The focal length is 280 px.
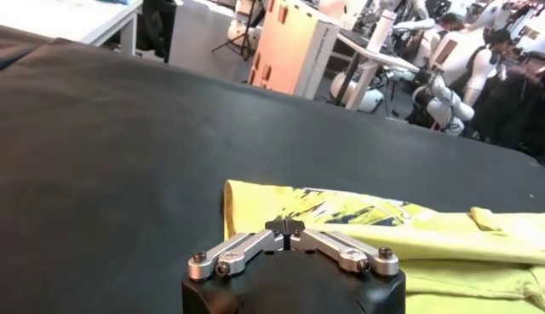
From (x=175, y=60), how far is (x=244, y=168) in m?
2.635

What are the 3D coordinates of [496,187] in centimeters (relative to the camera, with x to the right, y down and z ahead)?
(44.3, 5.8, 55.0)

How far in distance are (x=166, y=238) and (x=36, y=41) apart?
419 millimetres

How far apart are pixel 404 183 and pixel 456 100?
1624mm

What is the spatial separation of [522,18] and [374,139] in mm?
2508

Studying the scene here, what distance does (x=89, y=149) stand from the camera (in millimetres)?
291

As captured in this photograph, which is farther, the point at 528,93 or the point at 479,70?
the point at 528,93

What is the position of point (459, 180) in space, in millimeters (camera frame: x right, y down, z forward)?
(350, 42, 521)

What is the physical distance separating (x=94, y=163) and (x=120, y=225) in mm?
84

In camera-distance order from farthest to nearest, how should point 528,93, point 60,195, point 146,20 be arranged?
1. point 528,93
2. point 146,20
3. point 60,195

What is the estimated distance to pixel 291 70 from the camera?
4.192ft

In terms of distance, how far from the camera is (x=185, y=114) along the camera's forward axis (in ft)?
1.312

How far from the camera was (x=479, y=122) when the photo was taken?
2.905m

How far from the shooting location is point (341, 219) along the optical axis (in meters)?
0.281

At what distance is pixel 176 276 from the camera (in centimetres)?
21.7

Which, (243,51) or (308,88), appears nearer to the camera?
(308,88)

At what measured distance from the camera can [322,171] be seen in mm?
397

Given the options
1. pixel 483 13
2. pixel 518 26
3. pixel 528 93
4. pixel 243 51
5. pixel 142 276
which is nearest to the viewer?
pixel 142 276

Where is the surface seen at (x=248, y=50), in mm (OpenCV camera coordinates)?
(-305, -1320, 3456)

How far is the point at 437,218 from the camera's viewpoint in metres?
0.357

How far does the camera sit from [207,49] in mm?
3156

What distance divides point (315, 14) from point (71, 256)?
122.0 cm

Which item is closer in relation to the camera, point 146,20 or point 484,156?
point 484,156
